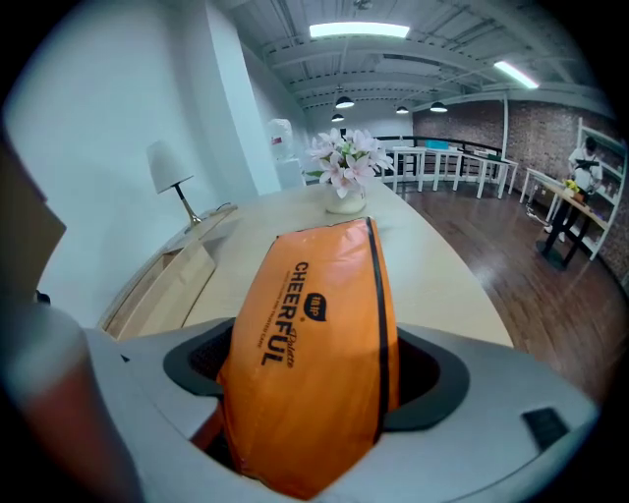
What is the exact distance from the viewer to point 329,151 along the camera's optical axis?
0.281 m

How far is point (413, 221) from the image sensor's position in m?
0.284

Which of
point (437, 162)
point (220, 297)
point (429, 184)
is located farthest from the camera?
point (429, 184)

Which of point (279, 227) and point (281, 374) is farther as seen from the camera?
point (279, 227)

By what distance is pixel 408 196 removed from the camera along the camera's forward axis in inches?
79.12

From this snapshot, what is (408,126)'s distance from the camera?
3.629m

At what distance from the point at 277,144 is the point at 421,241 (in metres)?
1.683

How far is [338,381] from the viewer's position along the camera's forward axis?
0.160 ft

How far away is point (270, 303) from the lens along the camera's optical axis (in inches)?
3.28

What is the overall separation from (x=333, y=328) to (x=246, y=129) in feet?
4.378

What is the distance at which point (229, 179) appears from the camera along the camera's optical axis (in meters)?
0.960

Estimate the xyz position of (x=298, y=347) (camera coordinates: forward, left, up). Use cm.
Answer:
(6.2, 0.7, -4.6)

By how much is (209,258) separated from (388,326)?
33.5cm

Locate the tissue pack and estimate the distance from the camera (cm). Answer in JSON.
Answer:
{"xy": [310, 354], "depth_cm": 5.9}

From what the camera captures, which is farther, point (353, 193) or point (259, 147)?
point (259, 147)

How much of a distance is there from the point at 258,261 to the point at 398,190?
2.799 metres

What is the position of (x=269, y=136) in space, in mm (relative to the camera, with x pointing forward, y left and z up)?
(1303, 455, 1194)

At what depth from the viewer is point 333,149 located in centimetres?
27.9
